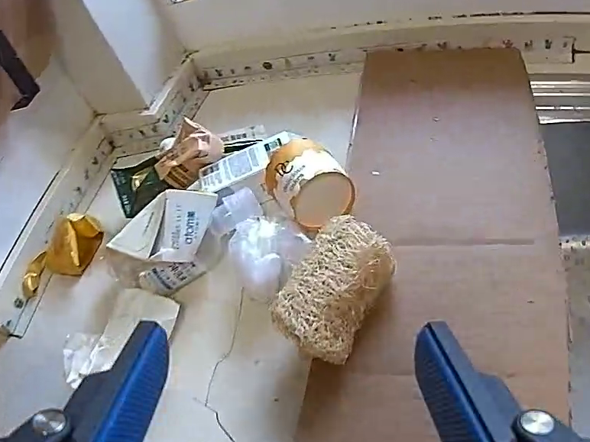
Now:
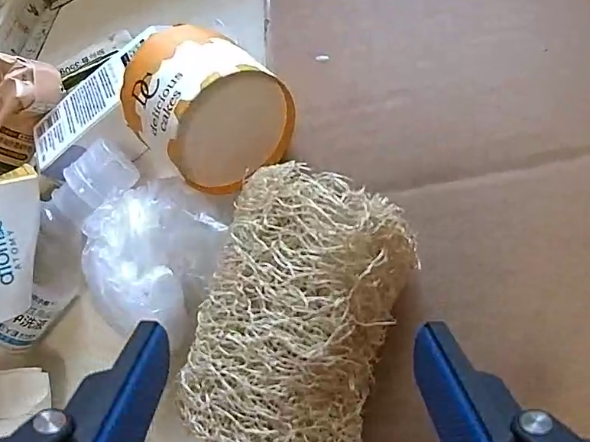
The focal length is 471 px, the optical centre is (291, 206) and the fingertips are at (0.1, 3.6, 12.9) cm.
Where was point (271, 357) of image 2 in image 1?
[323, 287]
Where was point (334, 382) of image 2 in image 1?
[346, 307]
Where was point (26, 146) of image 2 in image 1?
[189, 179]
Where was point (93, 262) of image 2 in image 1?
[237, 245]
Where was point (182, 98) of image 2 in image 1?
[303, 177]
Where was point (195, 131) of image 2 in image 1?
[305, 195]
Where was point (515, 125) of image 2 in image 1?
[467, 223]
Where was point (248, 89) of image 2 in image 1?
[334, 181]
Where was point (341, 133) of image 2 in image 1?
[377, 212]
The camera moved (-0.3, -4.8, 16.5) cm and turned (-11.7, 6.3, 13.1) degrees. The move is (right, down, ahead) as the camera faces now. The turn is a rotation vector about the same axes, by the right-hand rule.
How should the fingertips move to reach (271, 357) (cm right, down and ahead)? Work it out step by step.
Match in image 1: (323, 287)
Lens distortion: small
With the camera's turn undone = (323, 287) rotated by (11.7, -6.3, -13.1) degrees = (278, 187)
Parallax in y = 187 - 357 = -170 px
Pixels from centre = 187 - 206 = -19 px
Depth = (focal length * move down - pixels from centre * move ahead) / parallax = (471 * (-4.8) - (-19) * 16.5) / (-170) = (-2260.8 - (-313.5)) / (-170) = -1947.3 / (-170) = 11.5 cm
Right of the camera = (x - centre x) * depth / focal length = (271 - 291) * 11.5 / 471 = -0.5 cm
Down from the camera = (y - centre y) * depth / focal length = (357 - 206) * 11.5 / 471 = 3.7 cm
From the fingertips = (right, down, depth) - fingertips = (-0.5, 3.7, 11.5) - (0.1, 3.6, 12.9) = (-0.6, 0.1, -1.4) cm
If I closed now, would that point be between the fingertips? yes
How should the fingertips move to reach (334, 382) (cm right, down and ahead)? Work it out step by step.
Match in image 1: (346, 307)
Lens distortion: small
With the camera's turn undone = (346, 307) rotated by (11.7, -6.3, -13.1) degrees = (304, 201)
Parallax in y = 201 - 382 = -181 px
Pixels from centre = 201 - 206 = -5 px
Depth = (focal length * move down - pixels from centre * move ahead) / parallax = (471 * (-4.8) - (-5) * 16.5) / (-181) = (-2260.8 - (-82.5)) / (-181) = -2178.3 / (-181) = 12.0 cm
Right of the camera: about 1.2 cm
Down from the camera: about 4.7 cm
From the fingertips = (right, down, depth) - fingertips = (1.2, 4.7, 12.0) - (0.1, 3.6, 12.9) = (1.1, 1.1, -0.9) cm
If I closed now, would that point be between the fingertips? yes
